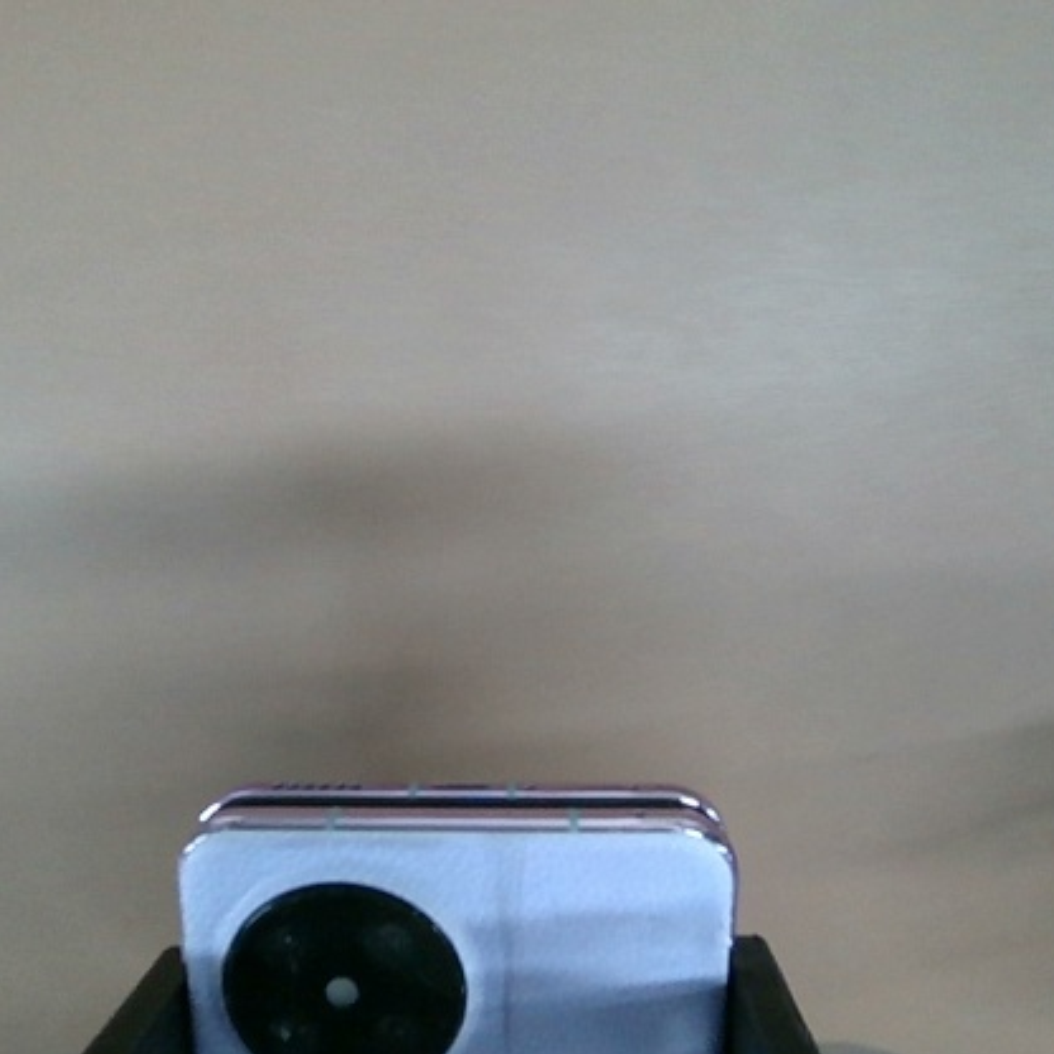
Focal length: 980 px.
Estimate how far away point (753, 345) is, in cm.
27.5
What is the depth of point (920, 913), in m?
0.303
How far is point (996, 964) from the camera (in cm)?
30.6
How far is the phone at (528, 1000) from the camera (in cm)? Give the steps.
Real span ≈ 7.0 cm
Endpoints: (191, 1000), (723, 1000)
Span in the image = 723 − 191 = 532 px
Depth = focal length × real span / span in the image = 980 × 7.0 / 532 = 12.9 cm
